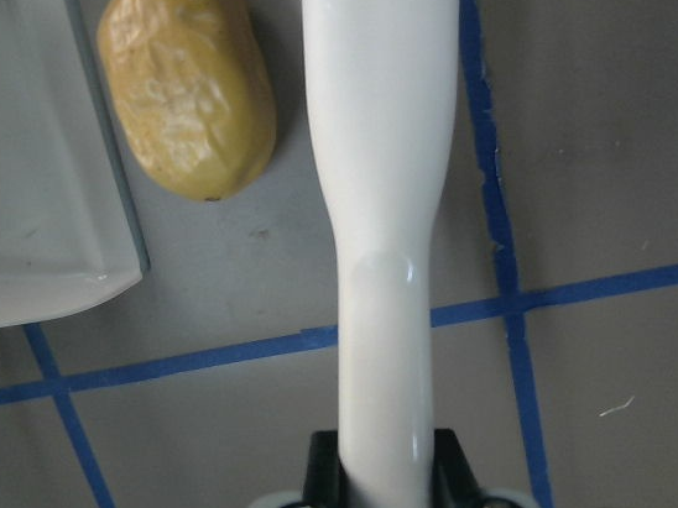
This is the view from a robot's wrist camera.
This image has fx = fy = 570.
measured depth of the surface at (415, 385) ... 14.4 centimeters
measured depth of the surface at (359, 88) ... 14.8 centimeters
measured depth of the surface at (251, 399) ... 29.6 centimeters
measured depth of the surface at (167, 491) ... 31.8 centimeters
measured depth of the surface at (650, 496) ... 29.5 centimeters
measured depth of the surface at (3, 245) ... 28.1 centimeters
